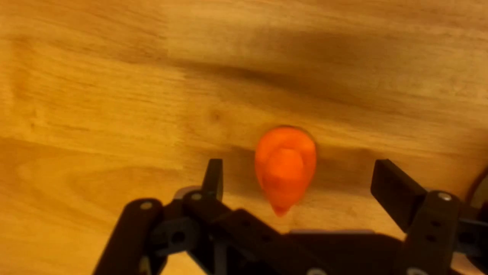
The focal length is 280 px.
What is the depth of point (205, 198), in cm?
11.4
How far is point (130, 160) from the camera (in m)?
0.20
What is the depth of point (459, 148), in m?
0.16
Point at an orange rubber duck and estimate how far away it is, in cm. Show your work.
Location: (285, 159)
Opposite edges: (285, 126), (285, 213)
Size in pixels = 213 - 126 = 87 px
Real size ≈ 5.3 cm
Distance = focal length * real size / size in pixels = 280 * 5.3 / 87 = 17.1 cm
